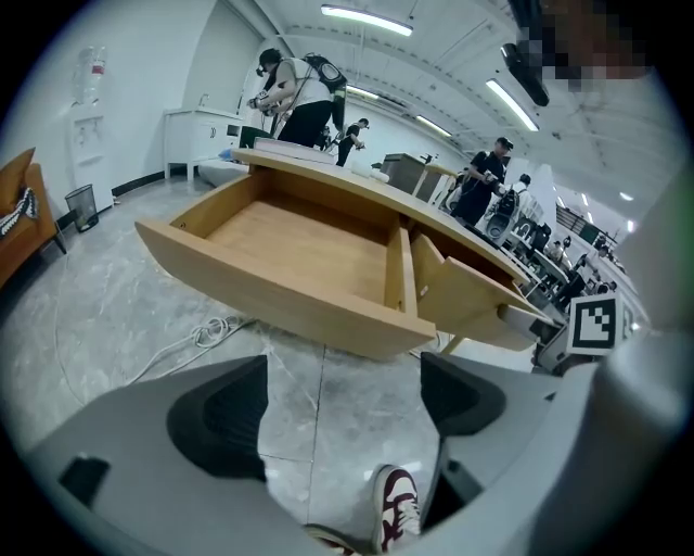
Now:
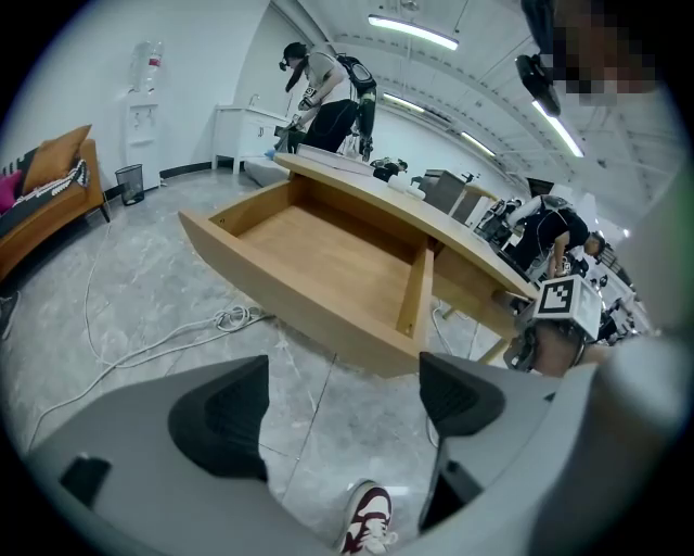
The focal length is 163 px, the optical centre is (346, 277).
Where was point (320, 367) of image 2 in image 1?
[312, 365]
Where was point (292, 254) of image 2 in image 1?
[263, 251]
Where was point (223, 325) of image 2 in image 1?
[203, 341]
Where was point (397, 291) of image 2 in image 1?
[377, 273]
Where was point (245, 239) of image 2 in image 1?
[212, 240]
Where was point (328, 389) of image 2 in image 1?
[324, 384]
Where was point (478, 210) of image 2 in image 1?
[440, 188]
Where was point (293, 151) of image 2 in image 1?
[248, 146]
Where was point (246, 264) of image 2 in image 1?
[217, 265]
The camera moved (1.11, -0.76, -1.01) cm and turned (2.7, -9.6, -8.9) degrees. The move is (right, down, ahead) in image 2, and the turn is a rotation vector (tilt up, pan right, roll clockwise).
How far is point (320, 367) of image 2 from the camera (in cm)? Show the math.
Match in image 1: (312, 365)
Lens distortion: too large to triangulate
Estimated depth ≈ 44.7 cm
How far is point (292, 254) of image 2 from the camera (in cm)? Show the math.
Match in image 1: (263, 251)
Lens distortion: small
Corrected for the turn = (263, 251) rotated by (-2.7, 9.6, 8.9) degrees = (299, 251)
Disparity in x = 299 - 292 = 7 px, too small to triangulate
Estimated depth ≈ 27.7 cm
